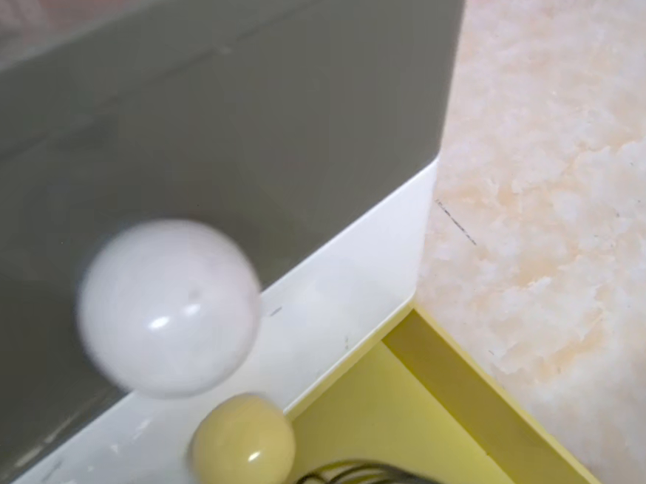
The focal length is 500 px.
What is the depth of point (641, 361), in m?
0.282
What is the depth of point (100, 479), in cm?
12.2
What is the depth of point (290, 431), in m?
0.146
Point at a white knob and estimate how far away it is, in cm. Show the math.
Pixel: (169, 290)
Opposite edges: (77, 308), (259, 308)
Apparent span = 259 − 77 = 182 px
Actual span ≈ 2.7 cm
Distance = focal length × actual span ÷ apparent span = 500 × 2.7 ÷ 182 = 7.4 cm
